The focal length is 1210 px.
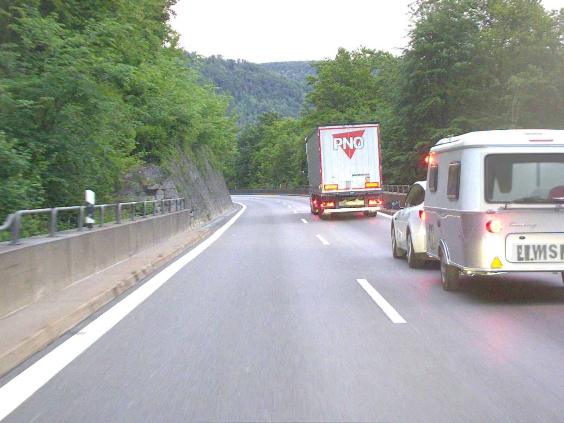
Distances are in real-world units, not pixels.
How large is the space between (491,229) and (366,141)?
1363 inches

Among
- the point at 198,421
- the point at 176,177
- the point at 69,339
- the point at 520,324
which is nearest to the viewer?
the point at 198,421

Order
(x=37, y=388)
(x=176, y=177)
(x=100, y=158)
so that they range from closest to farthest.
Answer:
(x=37, y=388) < (x=100, y=158) < (x=176, y=177)

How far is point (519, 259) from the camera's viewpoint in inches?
563

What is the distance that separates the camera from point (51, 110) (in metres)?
37.0

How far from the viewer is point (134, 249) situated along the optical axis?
23.7 meters

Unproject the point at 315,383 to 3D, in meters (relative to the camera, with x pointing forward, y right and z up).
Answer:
(9.45, 0.26, -1.34)

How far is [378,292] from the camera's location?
1734 centimetres

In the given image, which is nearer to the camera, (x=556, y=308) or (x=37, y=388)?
(x=37, y=388)

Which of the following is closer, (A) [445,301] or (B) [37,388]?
(B) [37,388]

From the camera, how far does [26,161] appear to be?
31537 mm

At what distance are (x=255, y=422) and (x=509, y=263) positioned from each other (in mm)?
7030

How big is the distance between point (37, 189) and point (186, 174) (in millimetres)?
19634

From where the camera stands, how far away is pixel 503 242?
46.8 feet

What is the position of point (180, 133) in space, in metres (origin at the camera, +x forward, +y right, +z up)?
(50.40, -4.24, 3.22)

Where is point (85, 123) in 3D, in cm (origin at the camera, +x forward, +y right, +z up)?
(3800, -616, 274)

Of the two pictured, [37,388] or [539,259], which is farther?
[539,259]

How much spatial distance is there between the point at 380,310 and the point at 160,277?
21.4ft

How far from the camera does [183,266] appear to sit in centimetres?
2372

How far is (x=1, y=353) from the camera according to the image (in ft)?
33.6

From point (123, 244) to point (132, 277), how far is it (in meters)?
3.26

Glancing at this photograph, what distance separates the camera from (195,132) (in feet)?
191

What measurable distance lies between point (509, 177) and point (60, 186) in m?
23.4
